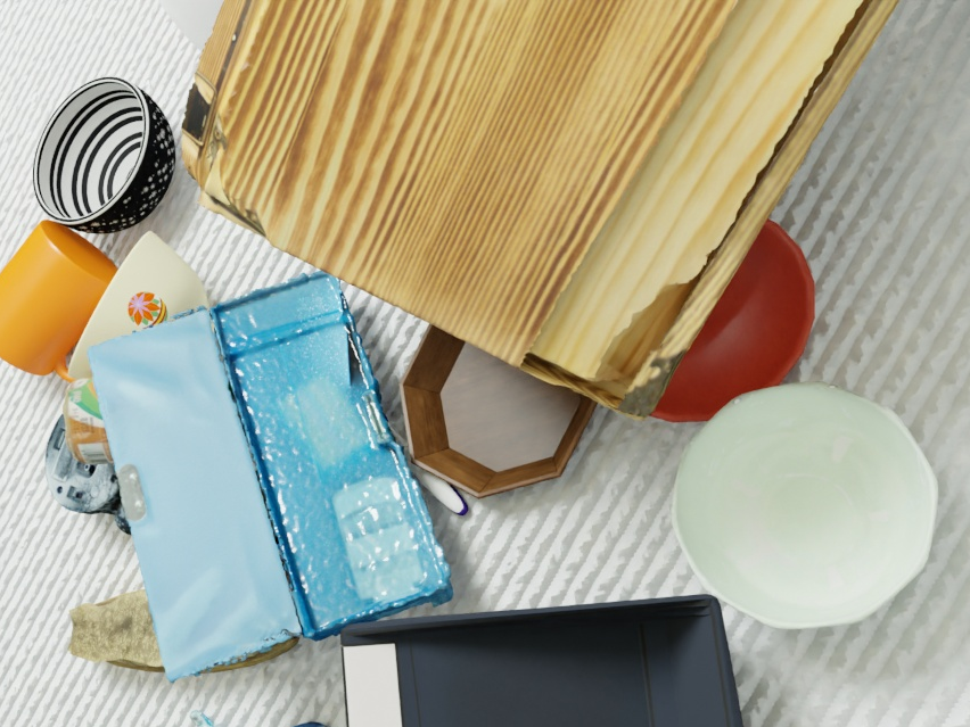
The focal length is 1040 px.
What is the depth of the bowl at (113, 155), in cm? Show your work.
Edge pixels: (106, 76), (106, 234)
Physical size across the line of sight ≈ 12.3 cm
Apparent size = 234 − 76 = 158 px
Distance = focal length × physical size / apparent size = 1040 × 12.3 / 158 = 81.0 cm
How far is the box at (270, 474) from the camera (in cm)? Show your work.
Edge pixels: (218, 305), (317, 640)
Physical size across the line of sight ≈ 21.3 cm
Apparent size = √((317 − 218)² + (640 − 305)²) = 349 px
Distance = focal length × physical size / apparent size = 1040 × 21.3 / 349 = 63.5 cm
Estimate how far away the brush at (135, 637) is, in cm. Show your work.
Edge pixels: (70, 611), (287, 651)
Physical size across the line of sight ≈ 14.9 cm
Apparent size = √((287 − 70)² + (651 − 611)²) = 221 px
Distance = focal length × physical size / apparent size = 1040 × 14.9 / 221 = 70.1 cm
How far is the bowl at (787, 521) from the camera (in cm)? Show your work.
Edge pixels: (670, 507), (937, 507)
Physical size across the line of sight ≈ 13.0 cm
Apparent size = 937 − 670 = 267 px
Distance = focal length × physical size / apparent size = 1040 × 13.0 / 267 = 50.6 cm
